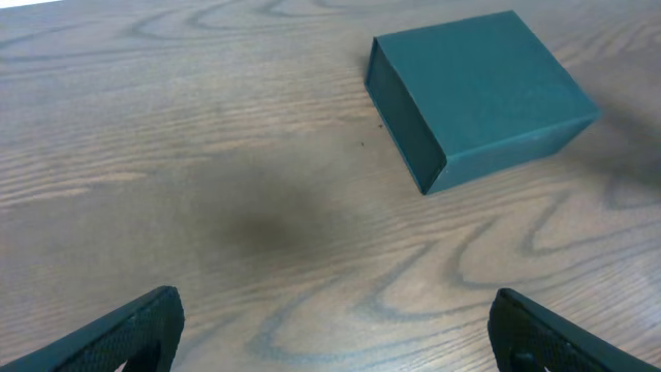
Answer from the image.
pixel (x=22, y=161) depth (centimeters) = 38.1
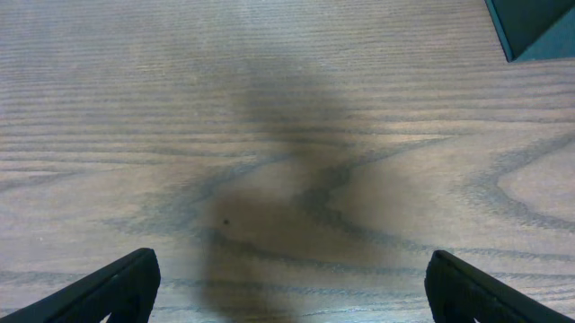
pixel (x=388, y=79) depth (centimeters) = 21.3
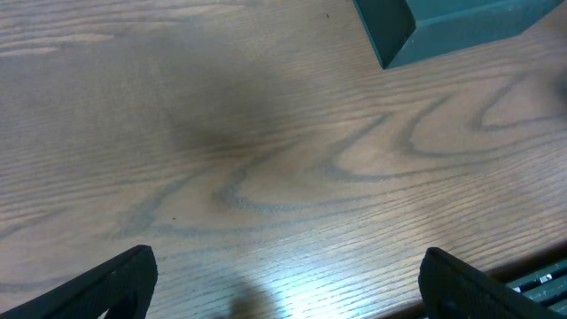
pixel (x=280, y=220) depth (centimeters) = 30.2
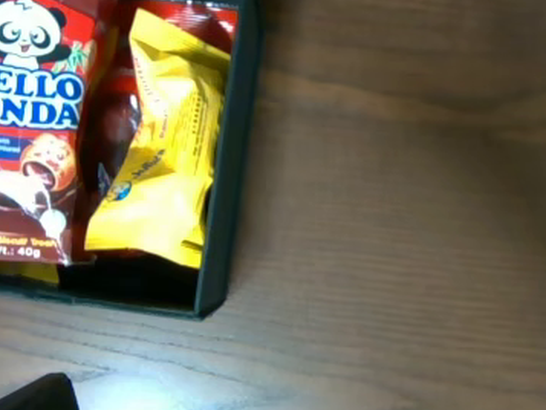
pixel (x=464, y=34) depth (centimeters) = 32.2
